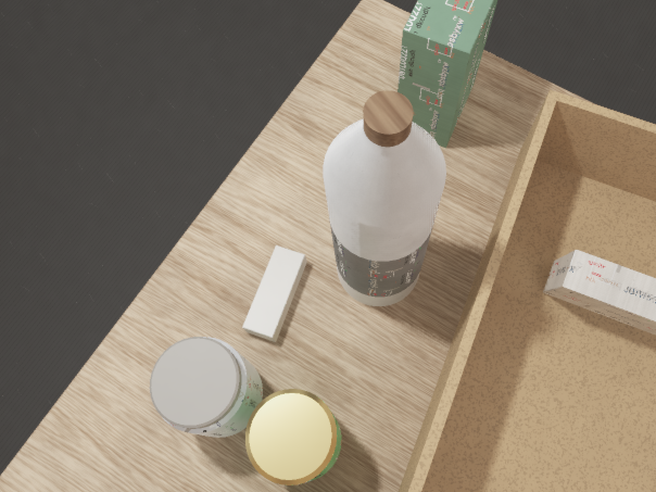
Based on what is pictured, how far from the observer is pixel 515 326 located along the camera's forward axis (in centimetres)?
63.2

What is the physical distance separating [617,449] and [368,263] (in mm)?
310

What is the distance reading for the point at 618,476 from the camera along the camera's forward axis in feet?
1.906

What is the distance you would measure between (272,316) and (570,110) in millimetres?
352

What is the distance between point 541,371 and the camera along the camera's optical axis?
2.021 ft

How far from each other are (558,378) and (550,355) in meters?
0.023

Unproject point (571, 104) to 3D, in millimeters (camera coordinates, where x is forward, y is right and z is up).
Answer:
(580, 231, 133)

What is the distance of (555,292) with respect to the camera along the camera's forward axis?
607mm

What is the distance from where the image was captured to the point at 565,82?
1449 millimetres

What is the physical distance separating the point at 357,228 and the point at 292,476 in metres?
0.205

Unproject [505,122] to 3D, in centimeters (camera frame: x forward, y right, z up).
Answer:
(71.1, 20.5, 14.3)

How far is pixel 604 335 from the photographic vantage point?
0.624m

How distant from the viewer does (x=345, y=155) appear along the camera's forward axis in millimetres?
415

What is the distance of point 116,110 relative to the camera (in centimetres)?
149.0

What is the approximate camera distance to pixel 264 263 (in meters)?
0.673

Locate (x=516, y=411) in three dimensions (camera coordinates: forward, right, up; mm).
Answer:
(605, 183, -160)
